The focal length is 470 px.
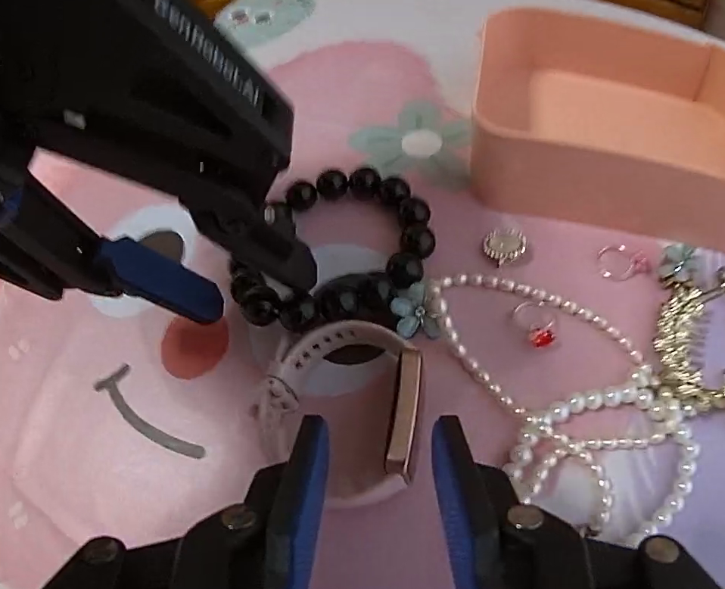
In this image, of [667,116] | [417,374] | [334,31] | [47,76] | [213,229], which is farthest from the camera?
[334,31]

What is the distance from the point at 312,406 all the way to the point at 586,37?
0.251 meters

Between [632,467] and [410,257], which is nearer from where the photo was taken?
[632,467]

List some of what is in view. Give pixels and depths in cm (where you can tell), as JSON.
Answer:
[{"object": "pink-strapped watch", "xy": [405, 415], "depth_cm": 13.9}, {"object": "pearl necklace", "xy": [605, 399]}, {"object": "cartoon tablecloth", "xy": [60, 513], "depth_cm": 15.8}, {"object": "peach tray", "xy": [605, 180], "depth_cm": 16.7}]

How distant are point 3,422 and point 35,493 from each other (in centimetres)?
4.9

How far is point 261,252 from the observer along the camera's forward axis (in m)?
0.139

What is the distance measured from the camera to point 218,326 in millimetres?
193

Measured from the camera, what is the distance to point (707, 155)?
20.3 centimetres

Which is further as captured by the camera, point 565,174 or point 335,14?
point 335,14

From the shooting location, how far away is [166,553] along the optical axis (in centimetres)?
7.1

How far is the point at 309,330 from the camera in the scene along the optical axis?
0.564ft

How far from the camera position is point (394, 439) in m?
0.135

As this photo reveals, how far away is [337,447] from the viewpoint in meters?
0.161

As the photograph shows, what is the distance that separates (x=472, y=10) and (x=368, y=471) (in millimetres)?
333

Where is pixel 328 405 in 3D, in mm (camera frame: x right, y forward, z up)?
(-13, 169, -41)

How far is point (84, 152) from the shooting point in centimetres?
9.2

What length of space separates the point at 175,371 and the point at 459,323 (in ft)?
0.395

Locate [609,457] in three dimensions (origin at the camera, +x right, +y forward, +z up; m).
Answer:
(0.089, 0.143, -0.059)
